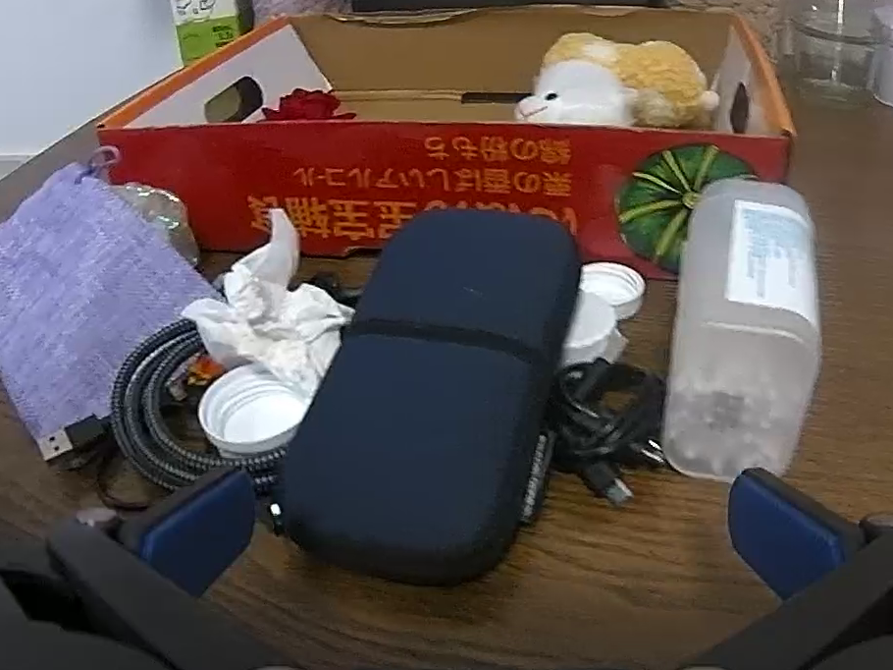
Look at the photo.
Input: Reading the image from its top edge downward, does the white cap at (252,414) come after the soft toy?
Output: yes
Input: If the column index for the crumpled tissue were accidentally copied from the soft toy, would it be too large or too small, with columns numbered left to right?
Output: too large
Input: If a reach ended at the white cap at (252,414) instead of the soft toy, which way must the arm go to fix it, left or right?
Output: right
Input: Which direction, left or right, would you tug the white cap at (252,414) to get it nearer the middle of the image?
Output: right
Input: To centre the crumpled tissue in the photo, should the camera be panned left or right?
Output: left
